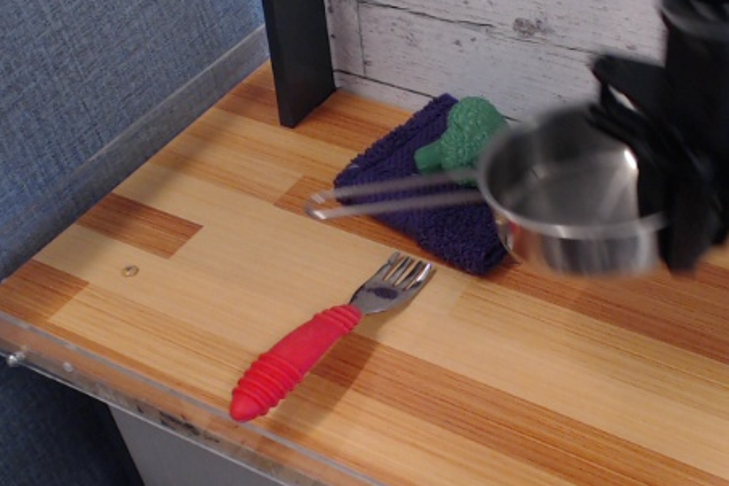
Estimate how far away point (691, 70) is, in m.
0.32
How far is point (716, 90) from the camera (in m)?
0.32
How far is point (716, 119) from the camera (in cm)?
32.6
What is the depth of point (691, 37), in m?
0.30
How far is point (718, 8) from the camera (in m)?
0.30
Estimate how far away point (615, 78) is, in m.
0.36
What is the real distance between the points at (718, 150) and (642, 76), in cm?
4.7
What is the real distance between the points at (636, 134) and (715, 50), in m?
0.06
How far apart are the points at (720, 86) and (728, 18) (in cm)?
2.4
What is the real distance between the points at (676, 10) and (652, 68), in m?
0.06
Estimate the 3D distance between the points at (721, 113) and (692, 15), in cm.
3.6
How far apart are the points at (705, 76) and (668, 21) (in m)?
0.02
